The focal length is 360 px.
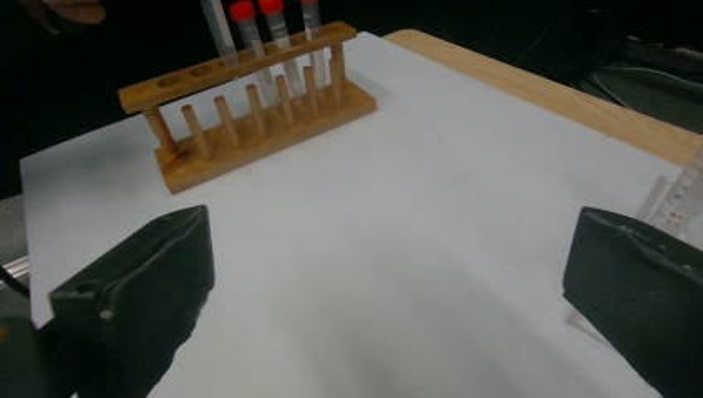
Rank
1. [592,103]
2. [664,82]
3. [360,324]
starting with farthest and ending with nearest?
[664,82]
[592,103]
[360,324]

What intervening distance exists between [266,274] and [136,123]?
310 mm

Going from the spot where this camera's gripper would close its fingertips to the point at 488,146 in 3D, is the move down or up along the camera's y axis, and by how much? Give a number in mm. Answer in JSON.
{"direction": "up", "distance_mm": 58}

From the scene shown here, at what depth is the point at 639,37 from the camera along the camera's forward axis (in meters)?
1.739

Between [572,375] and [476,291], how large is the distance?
7.1 cm

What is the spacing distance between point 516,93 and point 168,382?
0.474m

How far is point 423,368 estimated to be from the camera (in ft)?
0.713

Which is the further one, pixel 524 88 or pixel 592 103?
pixel 524 88

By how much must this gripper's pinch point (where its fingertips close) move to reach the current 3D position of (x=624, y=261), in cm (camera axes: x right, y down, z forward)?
(4.5, 0.6, -4.2)

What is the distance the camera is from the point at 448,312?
0.792 ft

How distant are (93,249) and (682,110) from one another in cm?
187.2

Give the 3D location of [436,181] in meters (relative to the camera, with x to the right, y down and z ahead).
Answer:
(0.079, -0.015, 0.332)

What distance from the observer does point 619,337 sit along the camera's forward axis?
7.3 centimetres

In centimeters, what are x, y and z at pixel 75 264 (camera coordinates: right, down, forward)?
(-22.7, 5.4, 29.4)

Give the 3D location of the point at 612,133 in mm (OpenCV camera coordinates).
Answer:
(283, -70, 388)

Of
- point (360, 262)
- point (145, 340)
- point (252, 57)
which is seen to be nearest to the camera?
point (145, 340)

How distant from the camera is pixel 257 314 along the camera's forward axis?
0.251m

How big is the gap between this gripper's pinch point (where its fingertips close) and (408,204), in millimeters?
206

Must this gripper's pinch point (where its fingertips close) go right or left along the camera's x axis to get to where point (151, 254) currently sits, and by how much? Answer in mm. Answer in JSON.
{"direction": "left", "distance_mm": 45}

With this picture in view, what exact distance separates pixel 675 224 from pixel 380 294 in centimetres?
17.4

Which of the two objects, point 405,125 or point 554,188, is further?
point 405,125

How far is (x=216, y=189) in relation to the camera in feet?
1.144

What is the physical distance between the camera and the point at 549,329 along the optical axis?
0.227 metres

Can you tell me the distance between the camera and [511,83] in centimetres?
47.9

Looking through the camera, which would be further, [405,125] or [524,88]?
[524,88]

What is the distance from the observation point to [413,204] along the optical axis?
0.313m

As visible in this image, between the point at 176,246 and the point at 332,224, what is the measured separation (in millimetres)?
236
